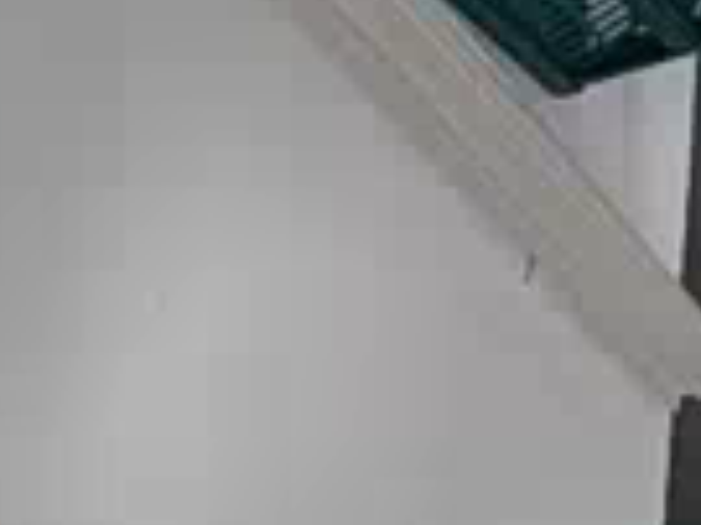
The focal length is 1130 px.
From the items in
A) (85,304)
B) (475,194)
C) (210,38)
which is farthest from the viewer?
(475,194)

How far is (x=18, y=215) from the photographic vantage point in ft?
1.021

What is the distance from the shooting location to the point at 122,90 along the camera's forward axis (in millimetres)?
353

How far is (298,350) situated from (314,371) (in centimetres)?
1.0

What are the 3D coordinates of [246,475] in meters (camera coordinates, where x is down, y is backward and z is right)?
(0.068, -0.364, -0.035)

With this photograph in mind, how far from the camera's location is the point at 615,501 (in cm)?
55.1

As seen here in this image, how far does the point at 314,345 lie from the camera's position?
403 mm

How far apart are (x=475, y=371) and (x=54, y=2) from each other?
0.236 m

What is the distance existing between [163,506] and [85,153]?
0.109 m

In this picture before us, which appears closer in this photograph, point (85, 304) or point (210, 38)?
point (85, 304)

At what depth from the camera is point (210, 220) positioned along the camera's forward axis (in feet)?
1.225

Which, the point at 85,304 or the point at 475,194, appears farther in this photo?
the point at 475,194

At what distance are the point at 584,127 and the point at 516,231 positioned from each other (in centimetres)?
10.8

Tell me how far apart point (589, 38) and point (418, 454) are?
22.2 centimetres

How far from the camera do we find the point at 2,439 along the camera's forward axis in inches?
11.58

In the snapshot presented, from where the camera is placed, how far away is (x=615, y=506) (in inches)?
21.67

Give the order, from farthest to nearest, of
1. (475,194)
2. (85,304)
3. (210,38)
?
(475,194)
(210,38)
(85,304)

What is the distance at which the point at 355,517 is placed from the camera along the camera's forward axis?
403 millimetres

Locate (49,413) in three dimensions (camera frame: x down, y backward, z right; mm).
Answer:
(42, -307, -84)

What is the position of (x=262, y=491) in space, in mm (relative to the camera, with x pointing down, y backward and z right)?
(74, -368, -30)

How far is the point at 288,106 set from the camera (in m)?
0.419

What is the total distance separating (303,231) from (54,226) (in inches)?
4.47
